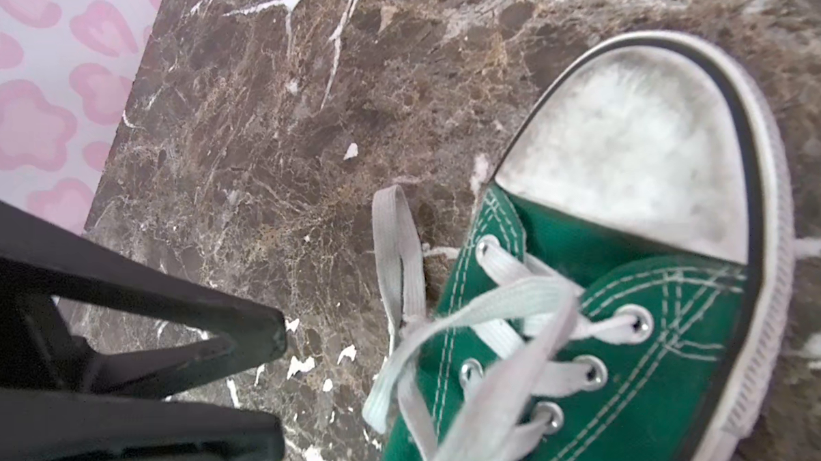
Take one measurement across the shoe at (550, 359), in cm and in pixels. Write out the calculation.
Physical span ≈ 13.2 cm
Opposite edges: (391, 333), (764, 394)
Span in pixels = √((764 - 391)² + (394 - 333)²) = 378 px
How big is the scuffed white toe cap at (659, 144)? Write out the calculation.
Physical span ≈ 5.5 cm
Opposite edges: (538, 107), (743, 171)
Span in pixels = √((743 - 538)² + (171 - 107)²) = 215 px
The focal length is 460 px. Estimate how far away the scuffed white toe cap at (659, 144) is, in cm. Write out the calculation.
Distance = focal length × physical span / span in pixels = 460 × 5.5 / 215 = 11.8 cm
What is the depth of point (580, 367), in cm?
12.1
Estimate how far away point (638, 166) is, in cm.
11.9
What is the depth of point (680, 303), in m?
0.113
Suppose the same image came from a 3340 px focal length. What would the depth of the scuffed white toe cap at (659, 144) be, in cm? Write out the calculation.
Distance = focal length × physical span / span in pixels = 3340 × 5.5 / 215 = 85.4 cm
